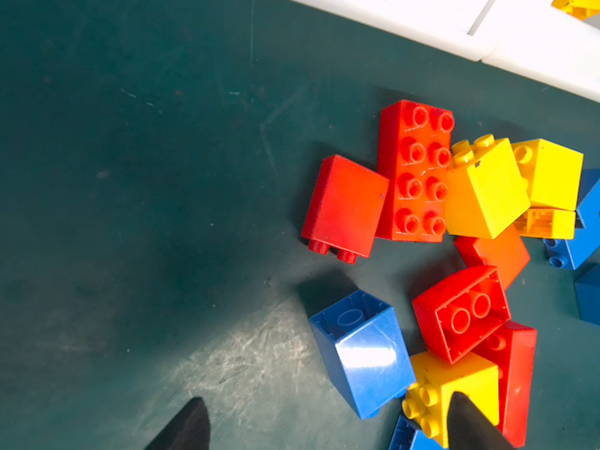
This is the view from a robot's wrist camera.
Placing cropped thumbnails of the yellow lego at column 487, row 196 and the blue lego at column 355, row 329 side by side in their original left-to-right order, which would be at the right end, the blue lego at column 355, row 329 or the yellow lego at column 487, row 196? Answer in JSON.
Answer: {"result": "the yellow lego"}
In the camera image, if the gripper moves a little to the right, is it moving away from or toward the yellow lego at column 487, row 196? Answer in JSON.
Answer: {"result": "toward"}
